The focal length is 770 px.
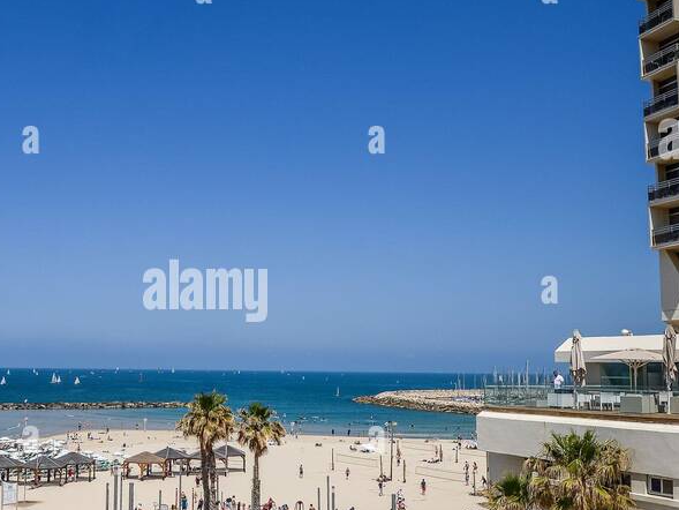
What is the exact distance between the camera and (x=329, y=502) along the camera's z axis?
52131 mm

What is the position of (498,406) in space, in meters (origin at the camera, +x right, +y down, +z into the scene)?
(5.51, 5.49, 28.30)

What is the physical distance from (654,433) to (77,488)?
146 feet

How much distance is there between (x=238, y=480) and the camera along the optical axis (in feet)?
209

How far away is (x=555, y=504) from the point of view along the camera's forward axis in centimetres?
2122

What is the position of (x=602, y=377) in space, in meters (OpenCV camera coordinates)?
(10.14, 5.00, 32.23)

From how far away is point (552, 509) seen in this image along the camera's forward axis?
21193mm

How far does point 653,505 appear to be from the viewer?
886 inches

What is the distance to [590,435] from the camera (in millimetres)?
22475

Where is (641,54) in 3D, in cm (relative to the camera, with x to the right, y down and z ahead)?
(1414, -940, 4169)

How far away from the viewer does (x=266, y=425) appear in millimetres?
37858

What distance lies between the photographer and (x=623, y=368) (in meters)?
33.9

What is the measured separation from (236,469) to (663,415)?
50.1m

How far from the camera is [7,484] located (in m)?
40.4
